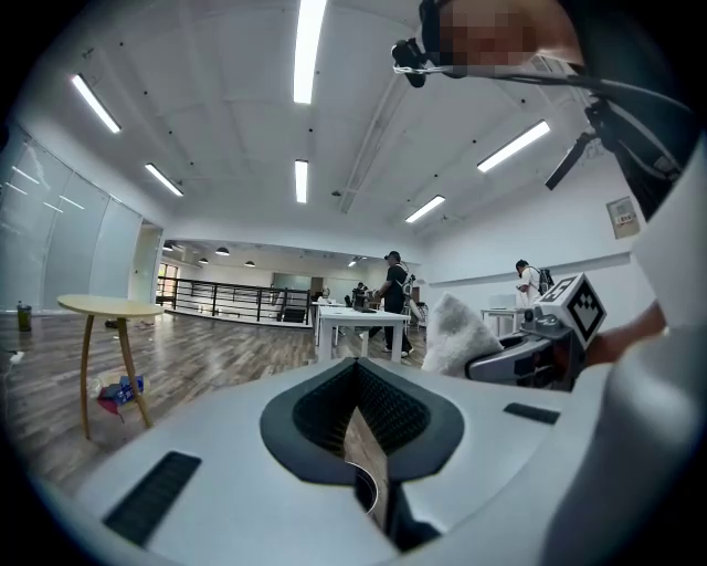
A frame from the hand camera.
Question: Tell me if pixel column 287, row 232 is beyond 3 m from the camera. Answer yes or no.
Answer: Yes.

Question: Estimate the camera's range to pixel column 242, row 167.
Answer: 3.04 m.

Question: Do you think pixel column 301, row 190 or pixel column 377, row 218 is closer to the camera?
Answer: Pixel column 301, row 190.

